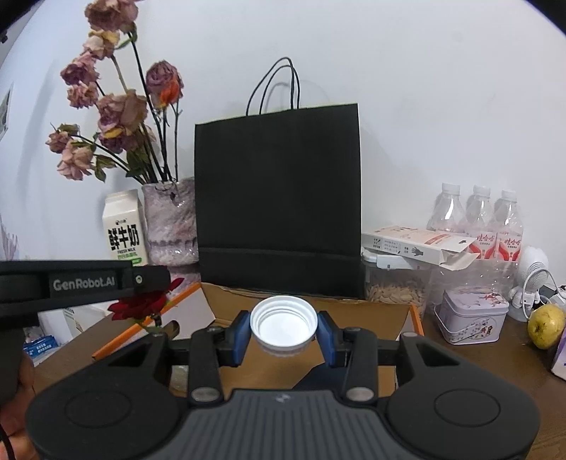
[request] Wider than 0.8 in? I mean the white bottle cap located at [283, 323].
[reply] yes
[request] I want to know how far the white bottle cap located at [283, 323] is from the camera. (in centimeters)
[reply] 12.8 cm
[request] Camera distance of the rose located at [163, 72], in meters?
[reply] 0.271 m
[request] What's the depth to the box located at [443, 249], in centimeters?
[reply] 28.1 cm
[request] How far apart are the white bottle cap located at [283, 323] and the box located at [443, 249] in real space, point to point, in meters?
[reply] 0.251 m
